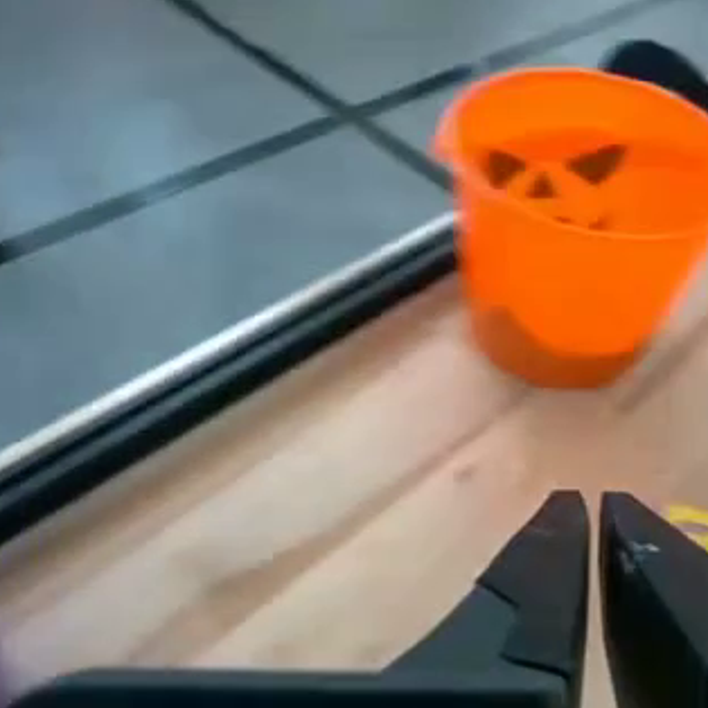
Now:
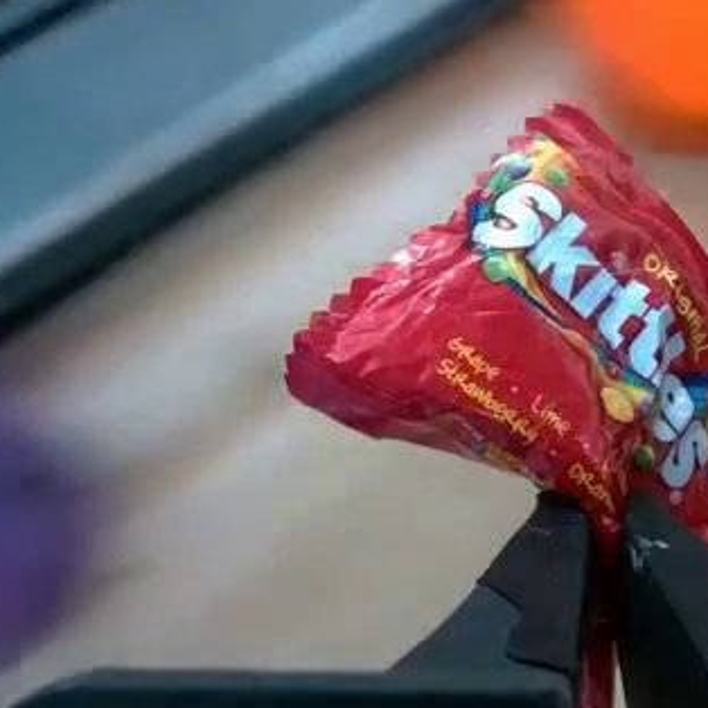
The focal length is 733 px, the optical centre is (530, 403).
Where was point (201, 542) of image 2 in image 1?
out of view
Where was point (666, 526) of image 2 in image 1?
on the gripper
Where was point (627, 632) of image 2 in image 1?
on the gripper
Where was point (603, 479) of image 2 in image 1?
moved
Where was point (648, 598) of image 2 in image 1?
on the gripper
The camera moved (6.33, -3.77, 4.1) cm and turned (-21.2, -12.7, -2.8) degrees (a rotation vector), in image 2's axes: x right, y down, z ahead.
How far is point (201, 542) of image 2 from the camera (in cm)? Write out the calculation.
In image 1: out of view, so can't triangulate
Depth ≈ 26.8 cm
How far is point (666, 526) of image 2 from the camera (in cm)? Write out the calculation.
In image 1: it moves with the camera, so can't triangulate
Depth ≈ 9.1 cm
